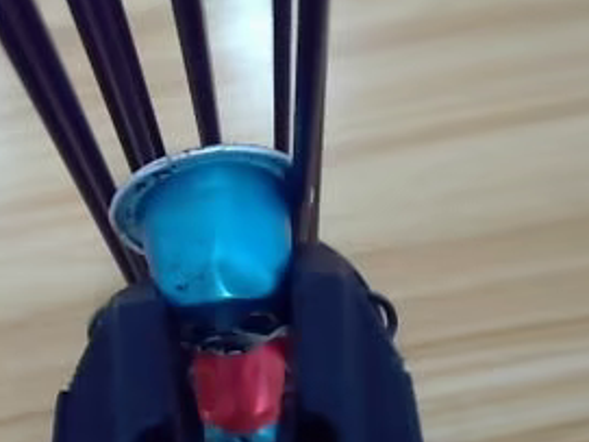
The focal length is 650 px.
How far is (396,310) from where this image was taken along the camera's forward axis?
0.268m

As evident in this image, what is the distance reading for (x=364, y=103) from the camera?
324 mm

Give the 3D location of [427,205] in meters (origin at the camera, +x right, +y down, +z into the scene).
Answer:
(0.058, -0.006, 0.294)

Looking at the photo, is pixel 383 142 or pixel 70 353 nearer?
pixel 70 353

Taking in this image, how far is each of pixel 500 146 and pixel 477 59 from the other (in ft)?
0.172

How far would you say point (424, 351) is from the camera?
0.848ft

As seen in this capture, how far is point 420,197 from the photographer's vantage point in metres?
0.296

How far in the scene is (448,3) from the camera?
35.8cm

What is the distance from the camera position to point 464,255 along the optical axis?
28.1 centimetres

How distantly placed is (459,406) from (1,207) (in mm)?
219

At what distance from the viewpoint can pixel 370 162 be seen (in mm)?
306

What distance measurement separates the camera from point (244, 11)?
13.98 inches

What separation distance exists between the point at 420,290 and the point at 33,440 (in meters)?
0.168

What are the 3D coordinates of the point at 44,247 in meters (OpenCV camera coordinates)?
(-0.112, 0.011, 0.283)

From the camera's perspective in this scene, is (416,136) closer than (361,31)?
Yes

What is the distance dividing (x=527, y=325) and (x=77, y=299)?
0.612 feet

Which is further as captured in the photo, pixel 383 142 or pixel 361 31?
pixel 361 31
